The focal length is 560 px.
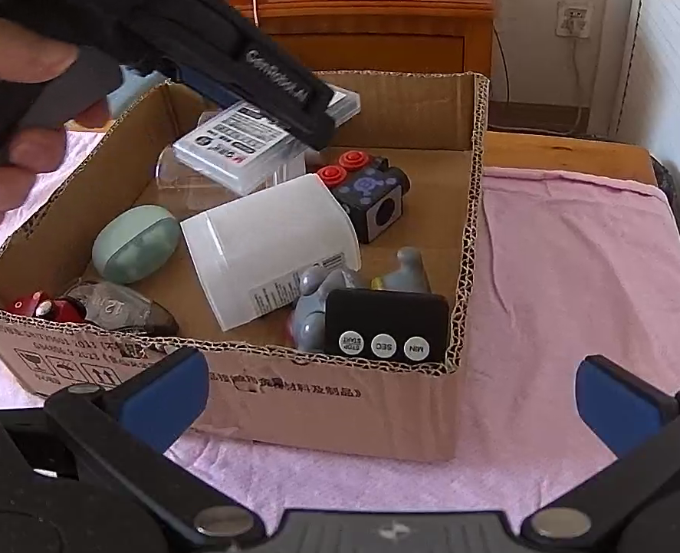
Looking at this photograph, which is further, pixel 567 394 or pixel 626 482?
pixel 567 394

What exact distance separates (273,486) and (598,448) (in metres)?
0.15

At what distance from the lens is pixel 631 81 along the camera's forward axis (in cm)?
110.3

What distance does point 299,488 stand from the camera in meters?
0.25

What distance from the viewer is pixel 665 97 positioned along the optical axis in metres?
0.89

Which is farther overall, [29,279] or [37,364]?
[29,279]

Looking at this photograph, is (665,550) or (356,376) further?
(356,376)

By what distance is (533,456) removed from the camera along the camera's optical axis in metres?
0.25

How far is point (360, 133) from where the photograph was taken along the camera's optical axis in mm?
407

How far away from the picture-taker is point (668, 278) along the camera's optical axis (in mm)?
307

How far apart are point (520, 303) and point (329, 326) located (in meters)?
0.13

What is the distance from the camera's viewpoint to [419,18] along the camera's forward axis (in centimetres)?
83.7

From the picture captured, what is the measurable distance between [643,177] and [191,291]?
0.33m

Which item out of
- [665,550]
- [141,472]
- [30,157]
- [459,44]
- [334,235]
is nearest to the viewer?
[665,550]

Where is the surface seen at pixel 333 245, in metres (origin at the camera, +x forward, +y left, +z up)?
(0.287, 0.003, 0.015)

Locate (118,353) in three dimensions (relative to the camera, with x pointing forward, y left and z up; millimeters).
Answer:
(233, 96, -35)

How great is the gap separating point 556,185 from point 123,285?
29.5 centimetres

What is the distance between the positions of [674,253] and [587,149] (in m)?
0.12

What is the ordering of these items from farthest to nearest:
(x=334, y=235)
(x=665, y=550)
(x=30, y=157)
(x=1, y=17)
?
(x=334, y=235), (x=30, y=157), (x=1, y=17), (x=665, y=550)

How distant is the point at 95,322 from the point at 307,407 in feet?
0.43

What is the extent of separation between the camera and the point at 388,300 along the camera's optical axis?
0.24 meters

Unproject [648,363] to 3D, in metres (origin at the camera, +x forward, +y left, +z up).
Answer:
(0.263, -0.159, -0.048)

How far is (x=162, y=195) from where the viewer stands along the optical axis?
1.322ft
